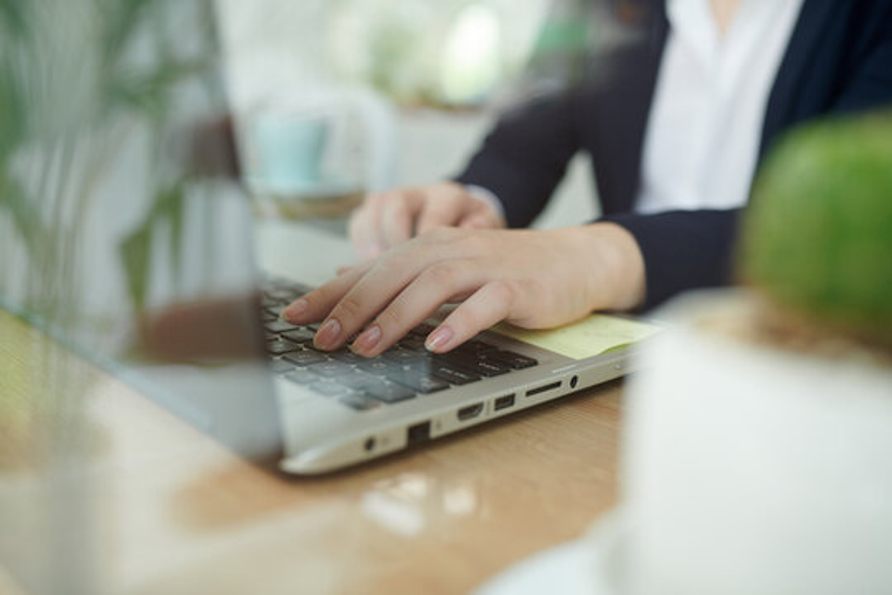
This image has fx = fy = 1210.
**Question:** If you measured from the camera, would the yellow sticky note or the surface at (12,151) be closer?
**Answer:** the surface at (12,151)

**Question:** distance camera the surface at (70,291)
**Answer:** 414 millimetres

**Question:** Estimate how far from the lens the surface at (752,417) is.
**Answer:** 317 millimetres

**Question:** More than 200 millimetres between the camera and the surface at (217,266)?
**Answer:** yep

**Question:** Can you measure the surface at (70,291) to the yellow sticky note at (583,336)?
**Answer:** 256 millimetres

